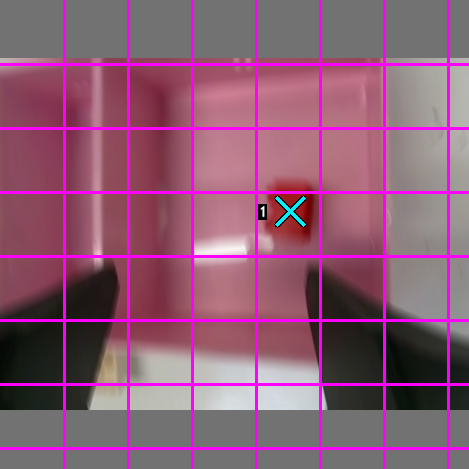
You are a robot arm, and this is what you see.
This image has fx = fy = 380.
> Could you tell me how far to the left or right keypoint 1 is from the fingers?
4.3 centimeters right
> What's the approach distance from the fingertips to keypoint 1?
6.5 centimeters
